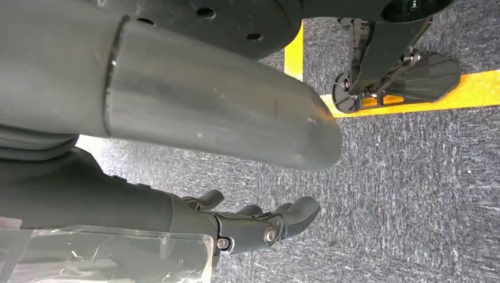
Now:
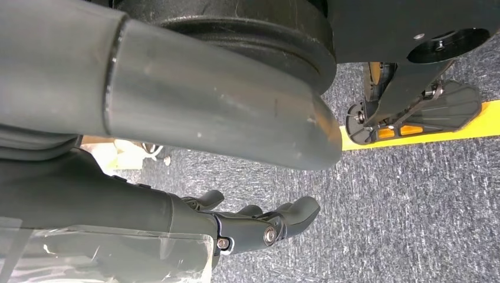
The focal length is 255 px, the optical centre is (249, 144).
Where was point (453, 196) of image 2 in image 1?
[424, 163]
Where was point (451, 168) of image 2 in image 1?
[426, 137]
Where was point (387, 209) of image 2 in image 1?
[364, 174]
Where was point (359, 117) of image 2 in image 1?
[345, 84]
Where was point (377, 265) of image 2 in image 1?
[351, 225]
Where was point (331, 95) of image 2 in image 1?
[321, 63]
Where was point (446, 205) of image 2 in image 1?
[417, 171]
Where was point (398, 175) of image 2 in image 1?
[377, 143]
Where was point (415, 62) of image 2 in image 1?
[389, 20]
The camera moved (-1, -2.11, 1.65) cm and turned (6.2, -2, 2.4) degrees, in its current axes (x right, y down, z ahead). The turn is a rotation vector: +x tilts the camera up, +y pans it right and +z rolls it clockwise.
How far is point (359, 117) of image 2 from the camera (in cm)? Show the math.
Match in image 1: (345, 84)
Lens distortion: small
With the camera's turn undone = (345, 84) rotated by (-6.2, 2, -2.4) degrees = (351, 108)
Shift in y = 108 − 117 = -9 px, too small to triangulate
Depth ≈ 52.9 cm
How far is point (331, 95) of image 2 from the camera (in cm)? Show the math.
Match in image 1: (321, 63)
Lens distortion: small
With the camera's turn undone = (321, 63) rotated by (-6.2, 2, -2.4) degrees = (326, 89)
Shift in y = 89 − 95 = -6 px, too small to triangulate
Depth ≈ 65.8 cm
